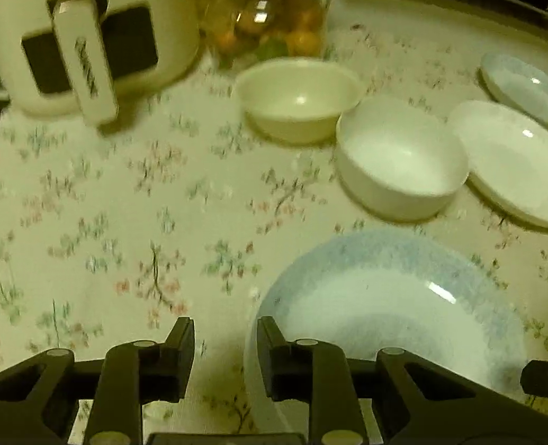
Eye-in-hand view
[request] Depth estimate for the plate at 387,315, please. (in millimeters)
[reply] Estimated at 237 millimeters.
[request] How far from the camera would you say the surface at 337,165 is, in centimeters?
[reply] Close to 35 centimeters.
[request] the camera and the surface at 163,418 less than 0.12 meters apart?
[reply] no
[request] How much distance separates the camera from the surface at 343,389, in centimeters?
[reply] It's 8 centimeters away.
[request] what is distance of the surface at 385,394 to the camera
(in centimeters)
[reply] 9 centimeters.
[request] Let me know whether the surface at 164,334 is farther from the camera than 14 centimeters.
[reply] yes
